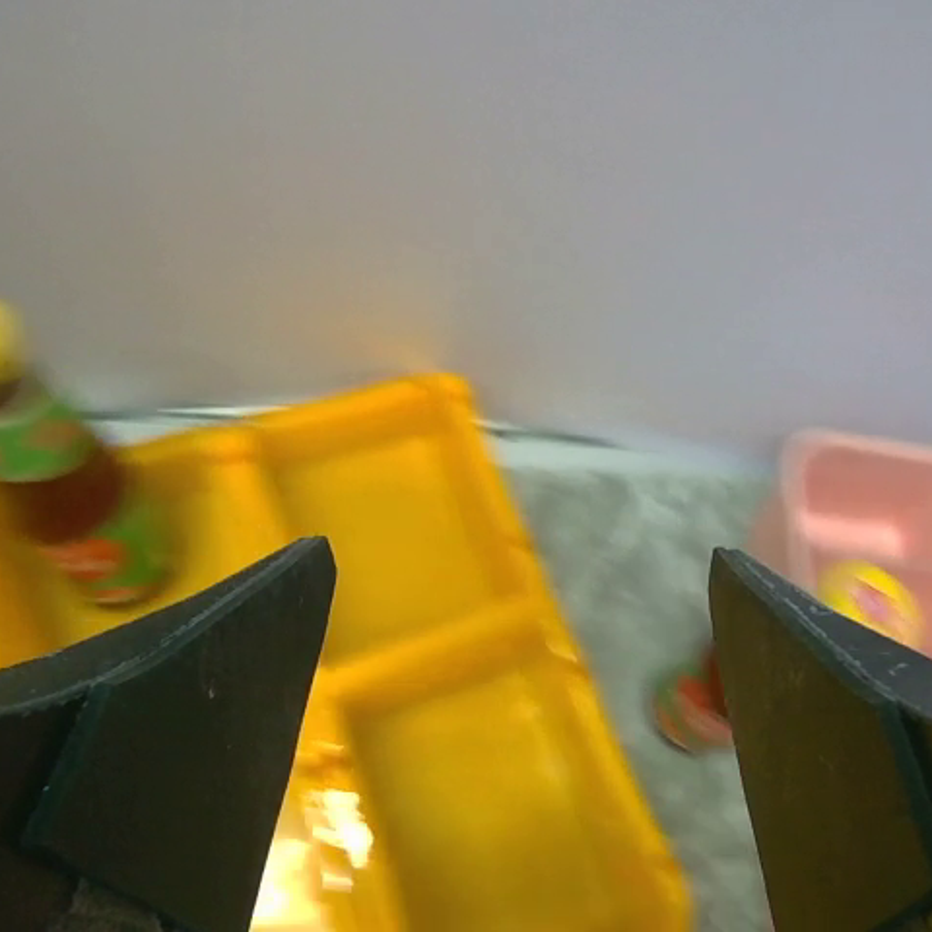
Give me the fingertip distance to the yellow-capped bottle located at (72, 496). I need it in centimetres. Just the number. 24.3
